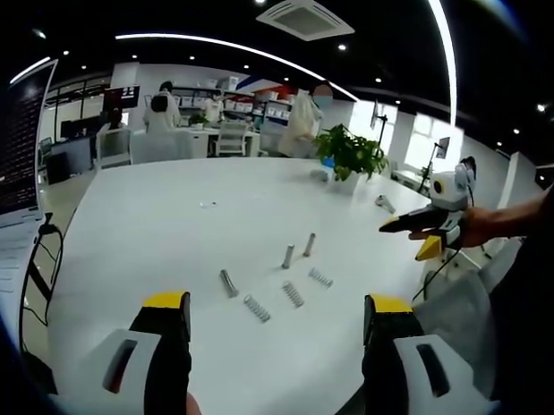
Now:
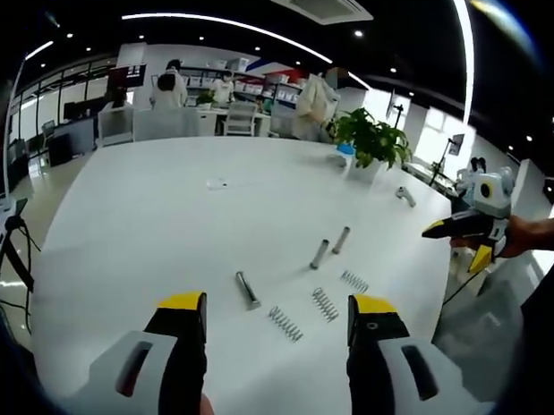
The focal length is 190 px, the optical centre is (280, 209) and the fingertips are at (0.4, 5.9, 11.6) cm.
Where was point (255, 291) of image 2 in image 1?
[235, 284]
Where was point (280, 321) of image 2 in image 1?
[252, 306]
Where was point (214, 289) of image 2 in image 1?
[202, 284]
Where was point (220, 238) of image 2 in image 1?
[209, 246]
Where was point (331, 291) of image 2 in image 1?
[299, 285]
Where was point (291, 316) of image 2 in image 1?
[261, 302]
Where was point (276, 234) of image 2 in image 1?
[255, 242]
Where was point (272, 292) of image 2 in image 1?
[249, 284]
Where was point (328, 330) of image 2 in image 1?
[294, 314]
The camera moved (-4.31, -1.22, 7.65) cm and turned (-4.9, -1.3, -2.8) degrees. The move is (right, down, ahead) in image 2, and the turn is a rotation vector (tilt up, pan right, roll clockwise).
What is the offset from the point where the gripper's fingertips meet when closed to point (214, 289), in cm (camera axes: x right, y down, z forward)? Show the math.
Match in image 1: (202, 284)
Lens distortion: large, but it mostly cancels out here
Corrected for the turn = (202, 284) rotated by (4.9, 1.3, 2.8) degrees = (206, 262)
Disparity in y = 262 - 289 = -27 px
Pixels from centre = 262 - 209 = 53 px
Depth = (focal length * move down - pixels from centre * move ahead) / disparity = (190 * (-1.22) - 53 * 7.65) / (-27) = (-231.8 - 405.45) / (-27) = -637.25 / (-27) = 23.6 cm
Right of the camera: about -9.2 cm
Down from the camera: about 11.1 cm
Offset = (right, down, depth) - fingertips = (-9.2, 11.1, 23.6) - (0.4, 5.9, 11.6) = (-9.6, 5.2, 12.0) cm
If I closed now, would that point be between the fingertips? no
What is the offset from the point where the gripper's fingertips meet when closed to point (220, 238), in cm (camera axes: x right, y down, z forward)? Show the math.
Match in image 1: (209, 246)
Lens distortion: too large to triangulate
Depth by eye: about 31.9 cm
Right of the camera: about -10.6 cm
Down from the camera: about 5.1 cm
Offset = (right, down, depth) - fingertips = (-10.6, 5.1, 31.9) - (0.4, 5.9, 11.6) = (-11.0, -0.8, 20.3) cm
If I closed now, would that point be between the fingertips? no
